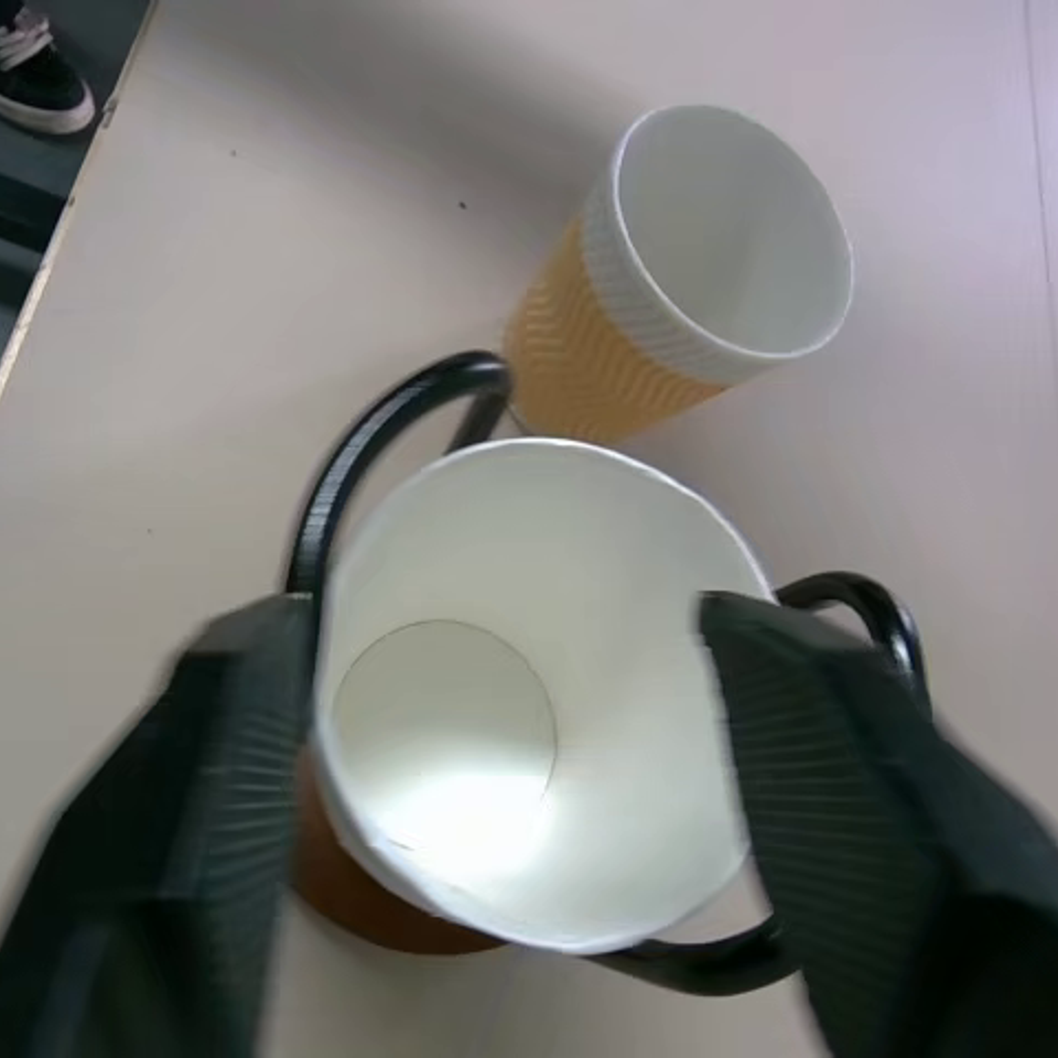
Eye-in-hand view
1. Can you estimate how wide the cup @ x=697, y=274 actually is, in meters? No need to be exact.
0.06 meters
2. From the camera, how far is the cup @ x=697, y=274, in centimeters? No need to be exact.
25 centimeters
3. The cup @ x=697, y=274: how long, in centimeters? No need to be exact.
9 centimeters
